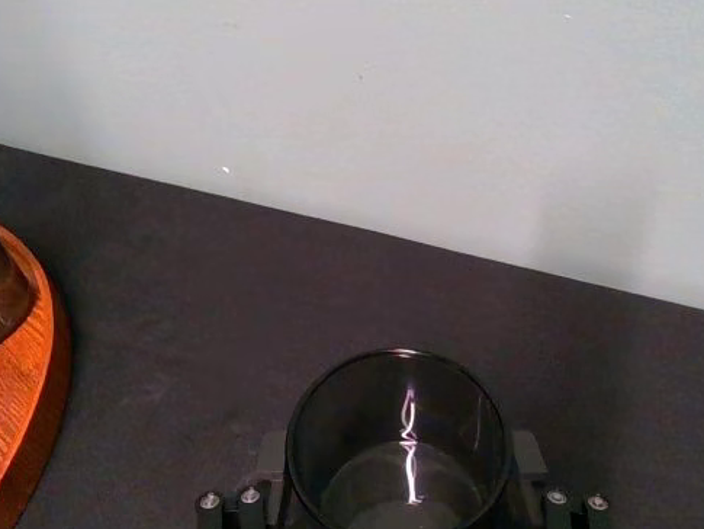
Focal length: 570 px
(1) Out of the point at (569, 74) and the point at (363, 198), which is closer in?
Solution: For the point at (569, 74) versus the point at (363, 198), closer to the camera is the point at (569, 74).
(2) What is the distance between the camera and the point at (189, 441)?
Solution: From the viewpoint of this photo, the point at (189, 441) is 24.6 cm away.
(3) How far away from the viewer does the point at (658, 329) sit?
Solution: The distance between the lens and the point at (658, 329) is 26.7 cm.
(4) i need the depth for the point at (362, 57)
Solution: The distance from the camera to the point at (362, 57) is 27.9 cm.
